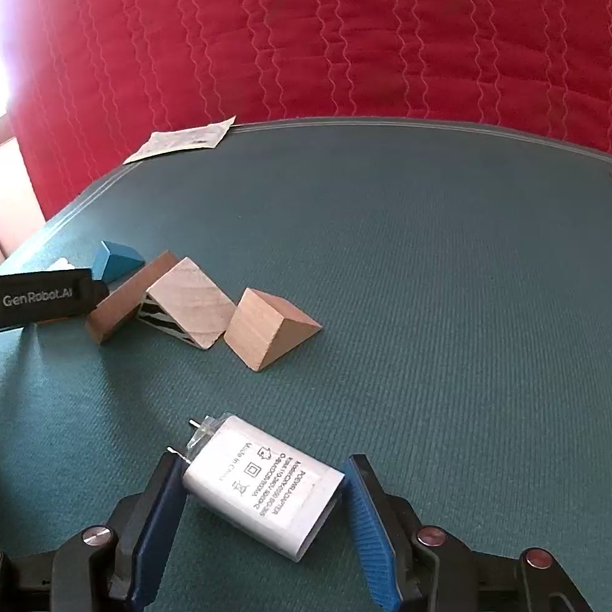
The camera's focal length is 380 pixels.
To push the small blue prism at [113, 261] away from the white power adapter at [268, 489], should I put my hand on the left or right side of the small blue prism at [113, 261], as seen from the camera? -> right
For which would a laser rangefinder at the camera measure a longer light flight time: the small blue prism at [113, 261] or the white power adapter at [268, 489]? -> the small blue prism
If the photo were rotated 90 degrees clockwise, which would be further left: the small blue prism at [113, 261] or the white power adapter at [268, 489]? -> the white power adapter
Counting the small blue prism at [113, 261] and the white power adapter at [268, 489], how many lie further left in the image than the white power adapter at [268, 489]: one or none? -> one
